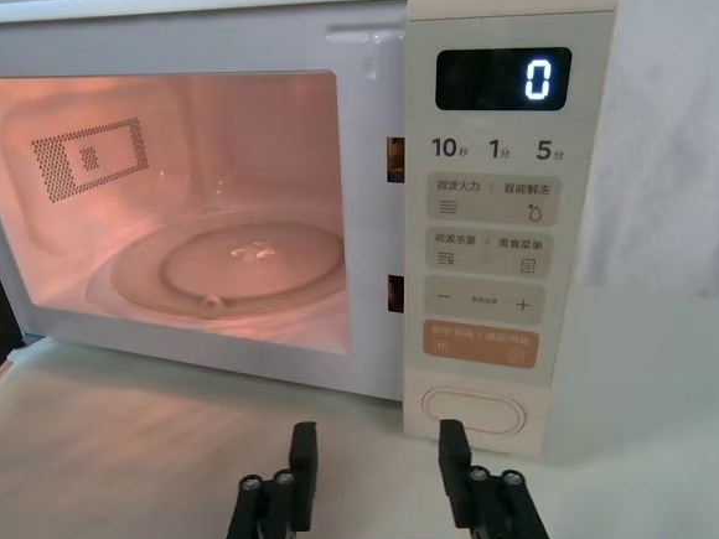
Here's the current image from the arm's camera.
The button at [472, 409] is how far from the camera? Don't use digits.
Two hundred seventy-six millimetres.
Give me the range from the camera to the point at [172, 390]. Don't use digits.
Three hundred sixty-six millimetres.
Which one is closer up, the point at [510, 411] or the control panel at [501, 223]?
The control panel at [501, 223].
Which would the camera see as farther away: the point at [105, 294] or the point at [689, 276]?
The point at [689, 276].
